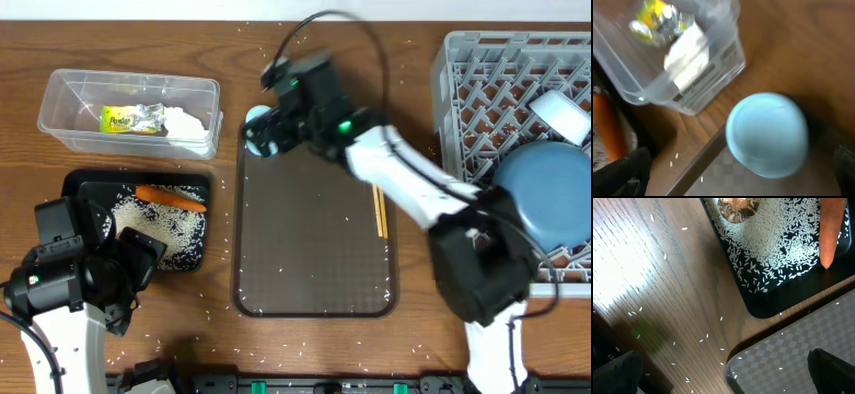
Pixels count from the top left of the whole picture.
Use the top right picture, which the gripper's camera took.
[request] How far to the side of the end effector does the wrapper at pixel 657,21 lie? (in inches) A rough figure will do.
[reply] left: 6 in
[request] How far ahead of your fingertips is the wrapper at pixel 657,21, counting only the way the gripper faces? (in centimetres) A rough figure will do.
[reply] roughly 24 cm
